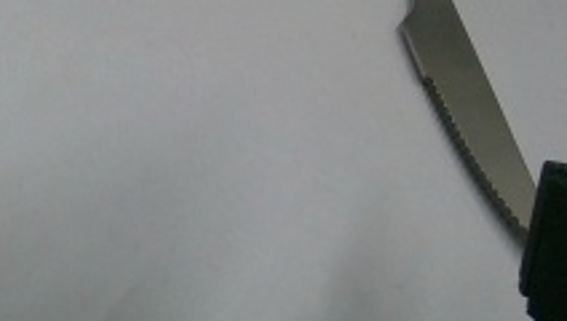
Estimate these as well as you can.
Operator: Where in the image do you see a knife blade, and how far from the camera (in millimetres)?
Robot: [456, 84], 194 millimeters
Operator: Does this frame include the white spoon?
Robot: No.
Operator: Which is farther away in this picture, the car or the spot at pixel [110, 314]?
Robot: Not in the image.
